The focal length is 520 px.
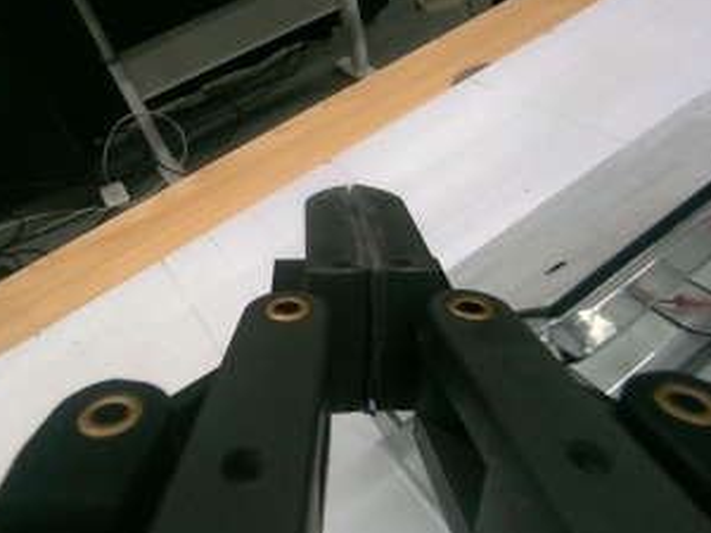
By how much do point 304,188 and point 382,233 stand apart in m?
0.223

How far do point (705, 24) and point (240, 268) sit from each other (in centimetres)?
34.6

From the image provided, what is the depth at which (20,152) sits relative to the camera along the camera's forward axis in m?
1.406

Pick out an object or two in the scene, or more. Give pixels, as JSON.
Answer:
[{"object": "box", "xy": [686, 254]}]

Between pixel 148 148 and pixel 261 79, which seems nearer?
pixel 148 148

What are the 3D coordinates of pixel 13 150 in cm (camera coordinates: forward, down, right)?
(140.0, -33.2, -97.9)

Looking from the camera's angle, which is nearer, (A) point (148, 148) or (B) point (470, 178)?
(B) point (470, 178)

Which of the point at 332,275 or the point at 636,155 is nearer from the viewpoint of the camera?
the point at 332,275

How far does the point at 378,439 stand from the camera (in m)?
0.203

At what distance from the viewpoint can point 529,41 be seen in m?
0.422

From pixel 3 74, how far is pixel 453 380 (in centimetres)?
154.8

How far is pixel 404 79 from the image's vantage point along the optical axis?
42.3cm

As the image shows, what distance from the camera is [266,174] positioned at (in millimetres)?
372

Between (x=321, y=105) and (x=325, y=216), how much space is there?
1.094 ft

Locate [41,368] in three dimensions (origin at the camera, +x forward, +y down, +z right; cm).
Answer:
(26.0, 5.4, -16.6)

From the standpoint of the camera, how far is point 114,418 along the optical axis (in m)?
0.062

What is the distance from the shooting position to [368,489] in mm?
191

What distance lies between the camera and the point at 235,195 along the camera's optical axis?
1.185 feet
